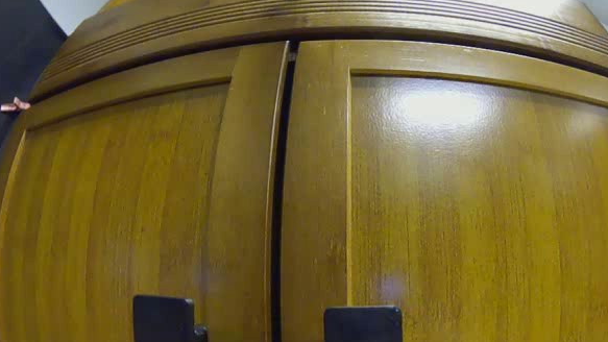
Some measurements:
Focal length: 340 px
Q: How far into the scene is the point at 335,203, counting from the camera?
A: It's about 0.164m away.
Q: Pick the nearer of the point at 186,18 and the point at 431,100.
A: The point at 431,100 sits closer.
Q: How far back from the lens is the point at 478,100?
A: Its depth is about 0.179m.
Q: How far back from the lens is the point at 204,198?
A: Roughly 0.178m from the viewpoint.
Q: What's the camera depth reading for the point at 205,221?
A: Looks like 0.172m.
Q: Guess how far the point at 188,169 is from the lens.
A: Looks like 0.187m.
